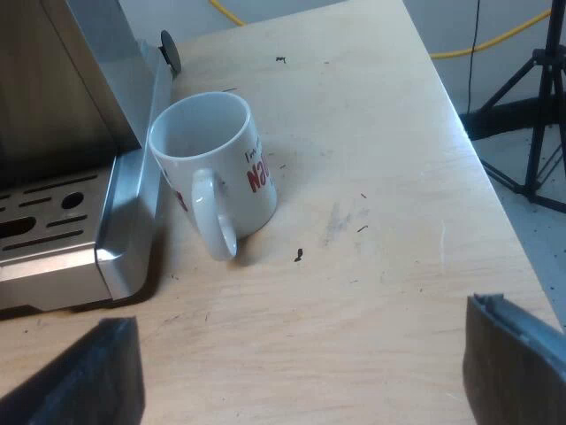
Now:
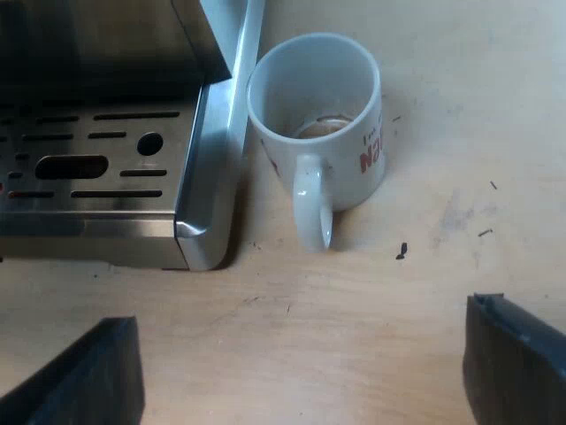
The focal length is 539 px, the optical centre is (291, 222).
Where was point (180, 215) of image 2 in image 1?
[100, 243]
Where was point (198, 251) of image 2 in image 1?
[118, 274]
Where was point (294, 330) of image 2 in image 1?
[213, 334]
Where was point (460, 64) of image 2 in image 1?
[326, 124]
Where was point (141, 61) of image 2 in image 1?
[63, 141]
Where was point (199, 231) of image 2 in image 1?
[117, 255]
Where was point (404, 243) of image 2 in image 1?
[300, 249]
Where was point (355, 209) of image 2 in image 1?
[257, 233]
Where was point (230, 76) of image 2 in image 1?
[139, 146]
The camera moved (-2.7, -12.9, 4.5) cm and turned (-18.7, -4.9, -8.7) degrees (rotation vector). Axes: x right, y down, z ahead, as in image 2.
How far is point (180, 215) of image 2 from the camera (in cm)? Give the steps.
Same point in image 1: (100, 243)
Lens distortion: small
Without the rotation = (100, 243) rotated by (18.7, 4.9, 8.7) degrees = (155, 38)
Disparity in y = 38 - 215 = -177 px
Pixels from centre = 38 - 222 = -184 px
Depth = (focal length * move down - pixels from centre * move ahead) / disparity = (539 * (-12.9) - (-184) * 4.5) / (-177) = (-6953.1 - (-828)) / (-177) = -6125.1 / (-177) = 34.6 cm
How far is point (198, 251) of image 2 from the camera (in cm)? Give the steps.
Same point in image 1: (118, 274)
Lens distortion: small
Without the rotation = (118, 274) rotated by (18.7, 4.9, 8.7) degrees = (171, 73)
Disparity in y = 73 - 251 = -178 px
Pixels from centre = 73 - 222 = -149 px
Depth = (focal length * move down - pixels from centre * move ahead) / disparity = (539 * (-12.9) - (-149) * 4.5) / (-178) = (-6953.1 - (-670.5)) / (-178) = -6282.6 / (-178) = 35.3 cm
